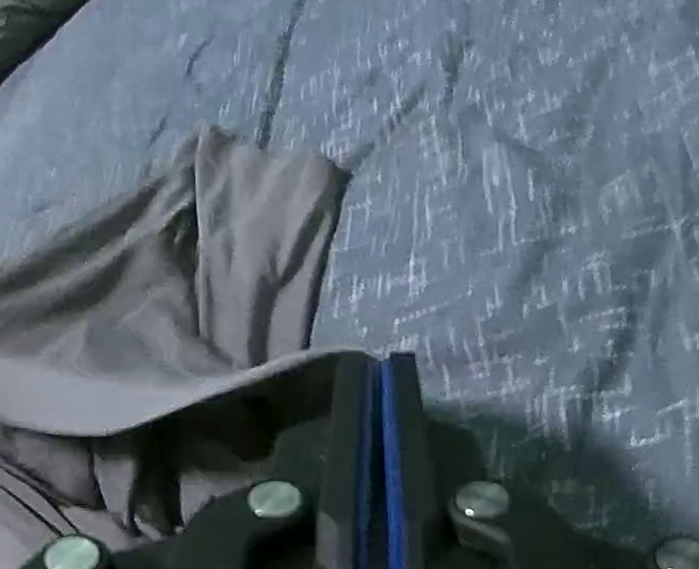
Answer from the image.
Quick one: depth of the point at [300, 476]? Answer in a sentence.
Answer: The scene depth at the point at [300, 476] is 3.7in.
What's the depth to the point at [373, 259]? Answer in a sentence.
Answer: The point at [373, 259] sits 9.3in from the camera.
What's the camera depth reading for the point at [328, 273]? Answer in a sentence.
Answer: The point at [328, 273] has a depth from the camera of 9.8in.
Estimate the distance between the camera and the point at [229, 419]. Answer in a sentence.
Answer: Measured from the camera, the point at [229, 419] is 7.4in away.
